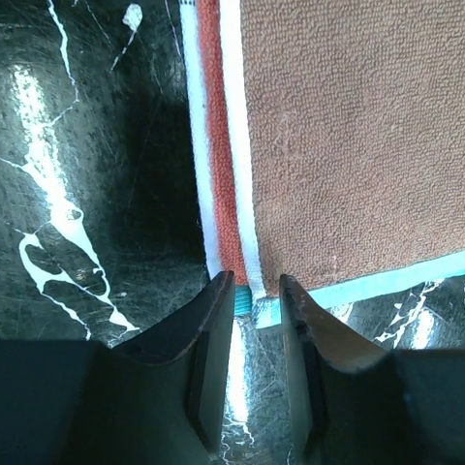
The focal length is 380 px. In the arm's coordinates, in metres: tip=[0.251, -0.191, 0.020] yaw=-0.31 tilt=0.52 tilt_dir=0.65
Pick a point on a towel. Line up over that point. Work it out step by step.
Towel: at (398, 130)
Where the gripper would land: (251, 276)
Error right in the picture ≈ 0.062 m
Error up in the picture ≈ 0.056 m
Picture right, in the arm's axes = (cos(yaw), sin(yaw)) = (cos(-0.31), sin(-0.31)) = (0.952, -0.305)
Picture up, in the arm's axes = (-sin(yaw), cos(yaw)) = (0.305, 0.952)
Move = error right × picture right + error up × picture up = 0.062 × (0.952, -0.305) + 0.056 × (0.305, 0.952) = (0.076, 0.034) m
Target = tip + move = (0.251, -0.191) + (0.076, 0.034) = (0.327, -0.157) m
Distance to move = √(0.076² + 0.034²) = 0.083 m
Lined up before the move (within 0.02 m)? 0.083 ≥ 0.02, so no
